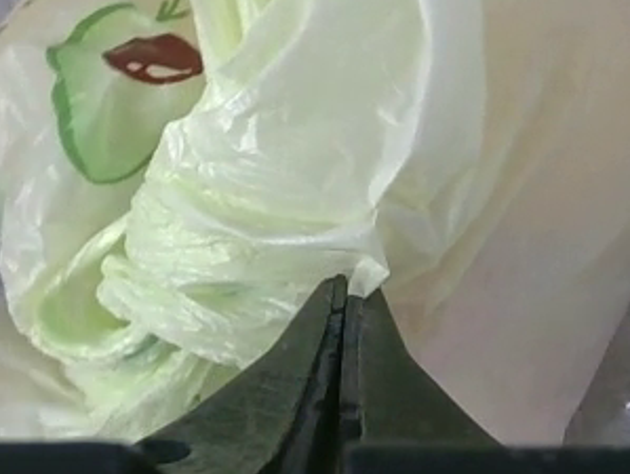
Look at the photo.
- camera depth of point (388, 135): 0.137 m
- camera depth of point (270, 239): 0.147 m
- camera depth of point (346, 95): 0.138 m
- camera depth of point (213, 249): 0.153 m
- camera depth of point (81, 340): 0.183 m
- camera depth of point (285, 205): 0.144 m
